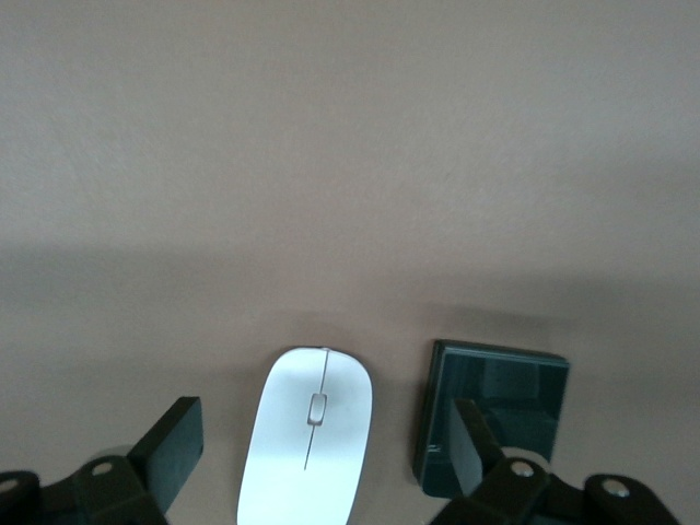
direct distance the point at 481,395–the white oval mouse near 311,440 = 0.086m
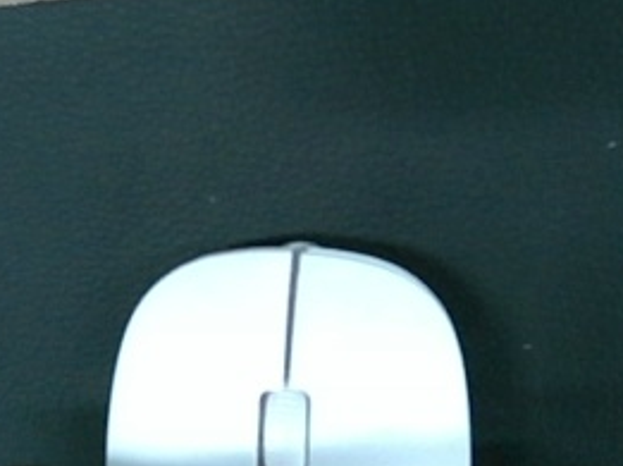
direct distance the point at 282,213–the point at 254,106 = 0.018m
